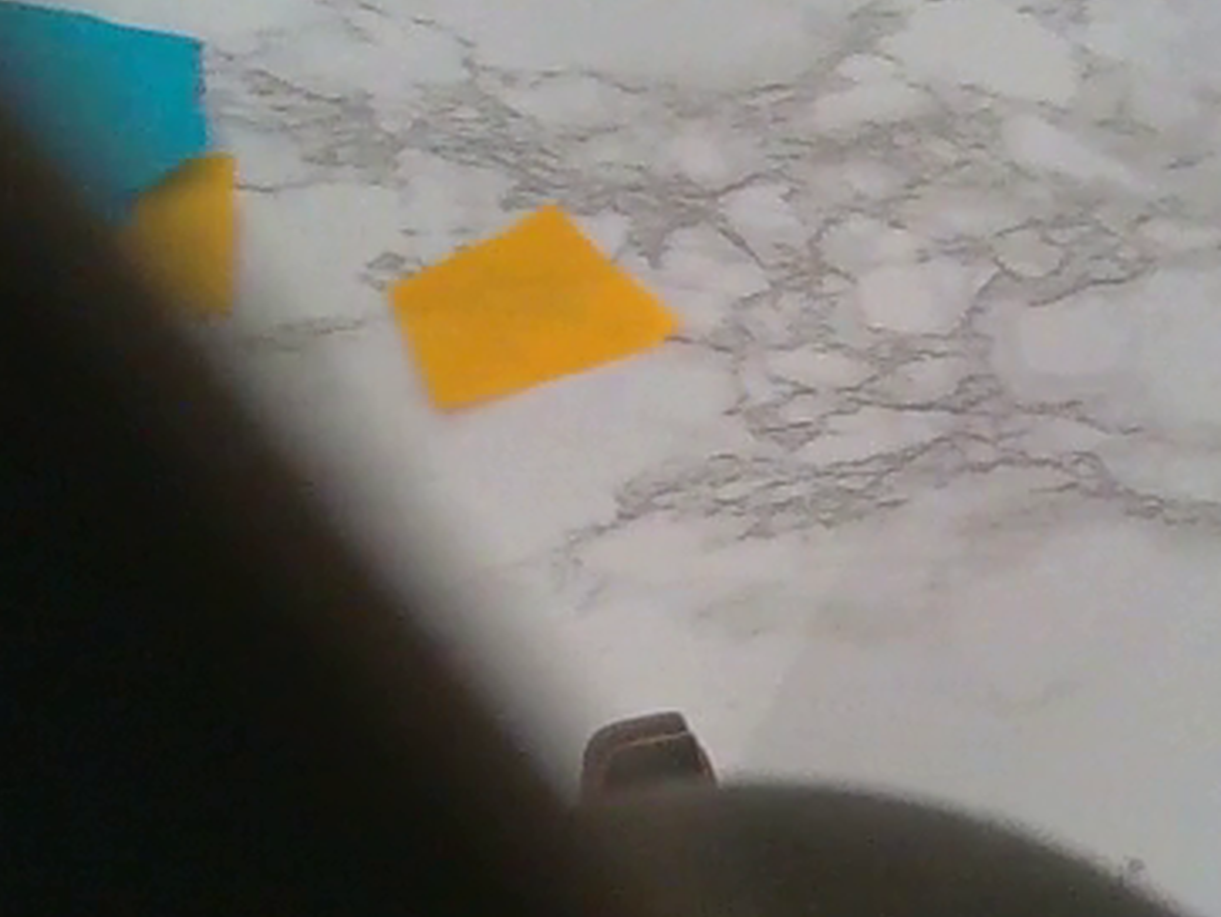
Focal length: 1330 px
In standard pixel coordinates, does the teal scrap near (72, 85) have a larger x-coordinate than the orange scrap near (531, 305)?
Answer:
No.
Imagine showing someone this image flipped left-to-right; which object would they see farther left, the orange scrap near (531, 305) or the teal scrap near (72, 85)?
Answer:
The orange scrap.
